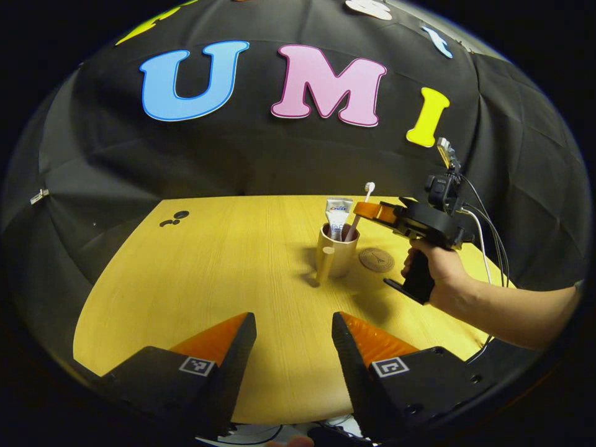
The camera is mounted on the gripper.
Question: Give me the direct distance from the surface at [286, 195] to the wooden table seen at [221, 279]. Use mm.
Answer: Straight line: 445 millimetres.

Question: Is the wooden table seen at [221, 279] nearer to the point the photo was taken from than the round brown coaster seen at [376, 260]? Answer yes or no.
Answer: yes

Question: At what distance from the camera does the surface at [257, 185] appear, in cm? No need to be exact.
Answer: About 66 centimetres from the camera.

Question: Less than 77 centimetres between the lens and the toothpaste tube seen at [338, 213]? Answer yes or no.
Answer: yes

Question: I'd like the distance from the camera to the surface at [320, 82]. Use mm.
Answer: Somewhere near 431 millimetres.

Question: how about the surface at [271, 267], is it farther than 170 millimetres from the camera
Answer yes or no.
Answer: yes

